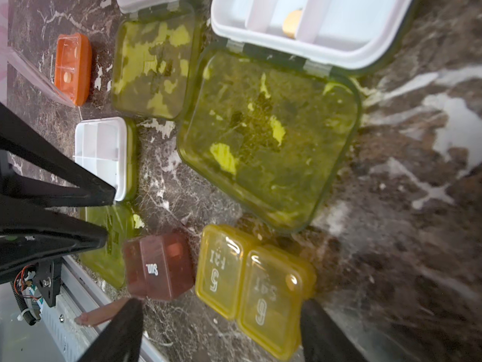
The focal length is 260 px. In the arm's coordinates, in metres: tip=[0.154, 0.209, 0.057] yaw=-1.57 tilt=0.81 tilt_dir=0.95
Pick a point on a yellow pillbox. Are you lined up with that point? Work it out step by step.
Yellow pillbox: pixel (253, 288)
Where the gripper would land if it went straight down: (260, 284)
Error right in the picture: about -0.003 m
Error up in the picture: about -0.002 m
Picture right, in the arm's axes = (cos(yaw), sin(yaw)) = (cos(-1.57), sin(-1.57)) = (0.001, -1.000)
Picture up, in the arm's axes = (-sin(yaw), cos(yaw)) = (1.000, 0.001)
Move = error right * picture right + error up * picture up = -0.003 * (0.001, -1.000) + (-0.002) * (1.000, 0.001) = (-0.002, 0.003) m
Goal = tip + move = (0.154, 0.209) + (-0.002, 0.003) = (0.152, 0.212) m
Length of the move = sqrt((-0.002)^2 + 0.003^2) = 0.004 m
Lined up (within 0.02 m)? 0.004 < 0.02, so yes
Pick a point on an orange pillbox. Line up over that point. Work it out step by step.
Orange pillbox: pixel (71, 68)
Where the gripper would land if it went straight down: (260, 284)
Error right in the picture: about -0.235 m
Error up in the picture: about 0.142 m
Picture right, in the arm's axes = (cos(yaw), sin(yaw)) = (cos(-1.57), sin(-1.57)) = (0.001, -1.000)
Picture up, in the arm's axes = (-sin(yaw), cos(yaw)) = (1.000, 0.001)
Move = error right * picture right + error up * picture up = -0.235 * (0.001, -1.000) + 0.142 * (1.000, 0.001) = (0.142, 0.235) m
Goal = tip + move = (0.154, 0.209) + (0.142, 0.235) = (0.296, 0.444) m
Length of the move = sqrt(0.142^2 + 0.235^2) = 0.275 m
Lined up to begin with (within 0.02 m)? 0.275 >= 0.02, so no
